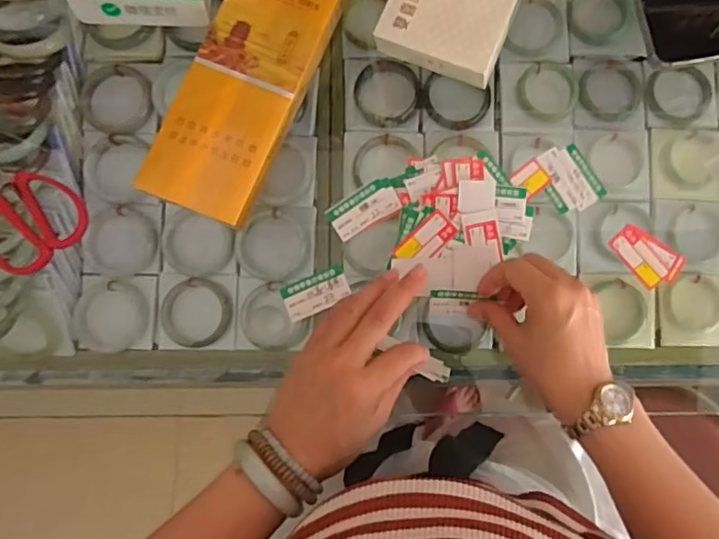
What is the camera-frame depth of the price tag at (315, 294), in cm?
47.8
